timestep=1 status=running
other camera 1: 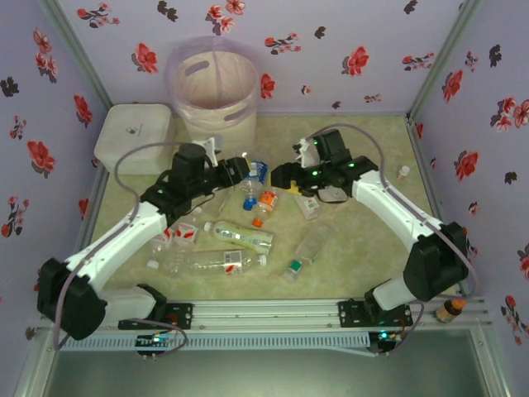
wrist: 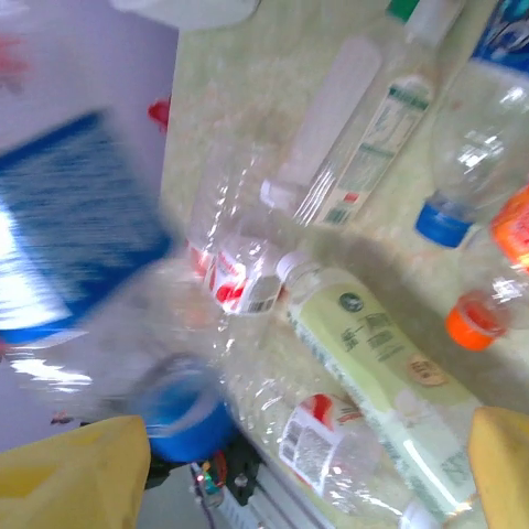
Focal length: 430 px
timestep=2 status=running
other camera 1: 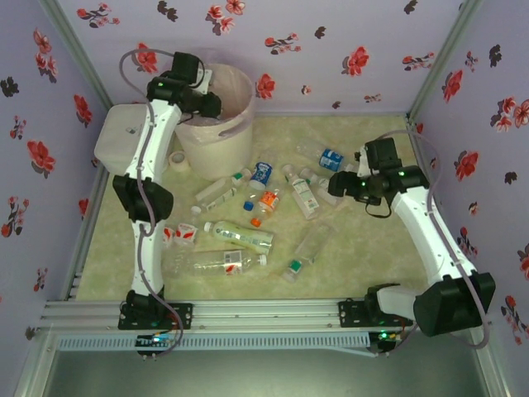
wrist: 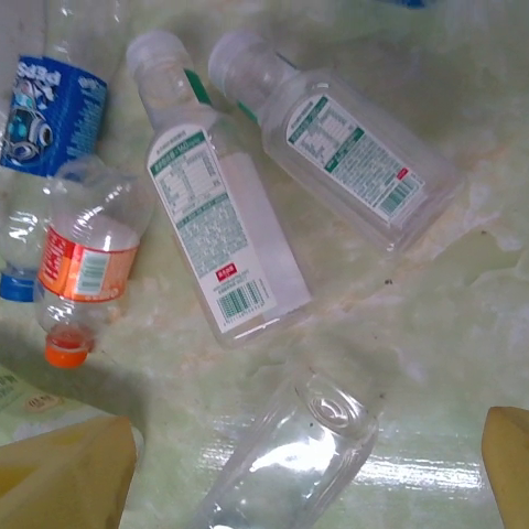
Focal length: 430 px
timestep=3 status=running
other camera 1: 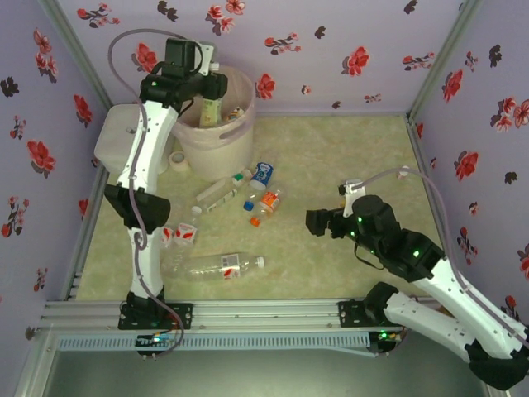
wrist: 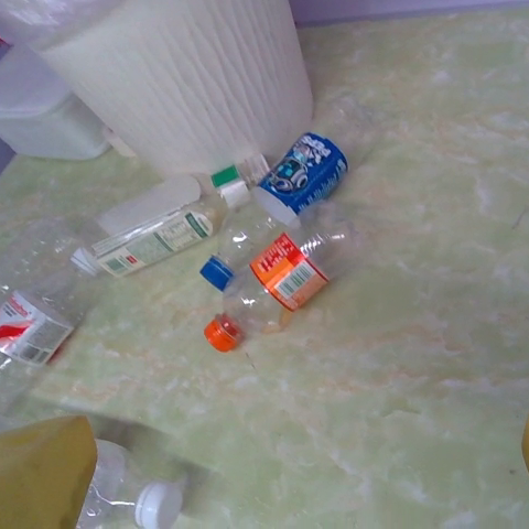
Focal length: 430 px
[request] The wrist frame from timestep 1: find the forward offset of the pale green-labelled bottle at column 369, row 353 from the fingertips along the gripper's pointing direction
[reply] Still 15.5cm.
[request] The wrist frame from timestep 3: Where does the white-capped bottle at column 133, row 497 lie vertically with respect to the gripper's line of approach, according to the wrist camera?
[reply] That's 21.9cm down, gripper frame.
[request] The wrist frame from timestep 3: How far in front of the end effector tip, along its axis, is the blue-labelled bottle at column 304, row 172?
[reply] Around 32.9cm to go.
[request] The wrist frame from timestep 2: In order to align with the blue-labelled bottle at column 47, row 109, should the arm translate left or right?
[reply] Left, I think.
